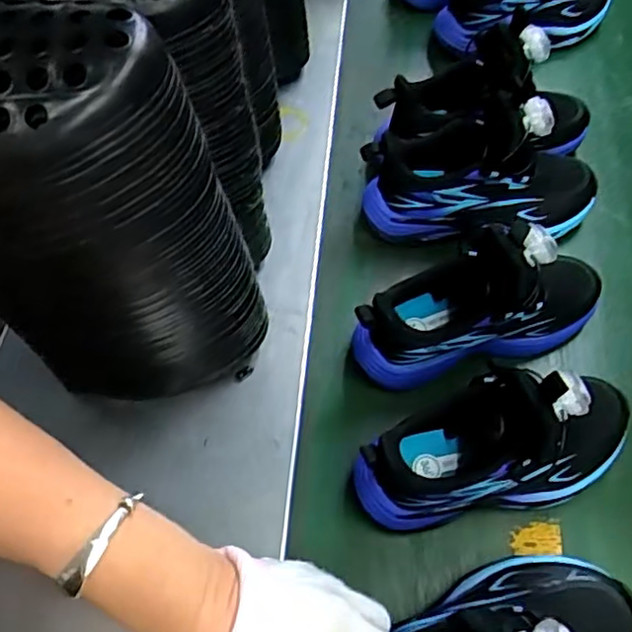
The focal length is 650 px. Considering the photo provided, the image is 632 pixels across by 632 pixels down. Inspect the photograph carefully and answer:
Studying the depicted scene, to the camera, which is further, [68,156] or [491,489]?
[491,489]

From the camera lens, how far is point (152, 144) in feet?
0.999

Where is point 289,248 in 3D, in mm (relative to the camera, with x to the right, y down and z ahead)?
(-22, -58, 553)

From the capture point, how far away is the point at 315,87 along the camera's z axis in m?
0.627

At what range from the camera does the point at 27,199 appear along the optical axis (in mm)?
306

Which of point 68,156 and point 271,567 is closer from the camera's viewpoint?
point 68,156

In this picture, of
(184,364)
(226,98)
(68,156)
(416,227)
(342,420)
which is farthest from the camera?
(416,227)

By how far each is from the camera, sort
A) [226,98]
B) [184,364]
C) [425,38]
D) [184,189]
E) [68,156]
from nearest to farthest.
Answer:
[68,156], [184,189], [226,98], [184,364], [425,38]

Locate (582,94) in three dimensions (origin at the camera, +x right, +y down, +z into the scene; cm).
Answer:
(27.8, -23.1, 67.7)

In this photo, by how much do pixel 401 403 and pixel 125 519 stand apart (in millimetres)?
255

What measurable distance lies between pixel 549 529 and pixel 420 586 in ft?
0.330

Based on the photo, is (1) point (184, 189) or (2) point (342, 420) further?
(2) point (342, 420)

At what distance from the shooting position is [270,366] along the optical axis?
0.498 m

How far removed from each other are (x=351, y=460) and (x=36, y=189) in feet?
0.978

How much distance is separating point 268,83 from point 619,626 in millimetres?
468

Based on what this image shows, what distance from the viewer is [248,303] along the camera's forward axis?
44.2 cm

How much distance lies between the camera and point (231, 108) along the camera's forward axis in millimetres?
403

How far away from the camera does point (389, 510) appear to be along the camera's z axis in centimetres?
43.6

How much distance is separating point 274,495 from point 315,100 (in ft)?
1.219

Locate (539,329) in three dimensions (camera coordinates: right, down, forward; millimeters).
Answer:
(172, 10, 500)

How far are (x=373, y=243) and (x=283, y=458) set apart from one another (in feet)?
0.716

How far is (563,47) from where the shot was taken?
0.723 m

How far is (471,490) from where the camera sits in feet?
1.374
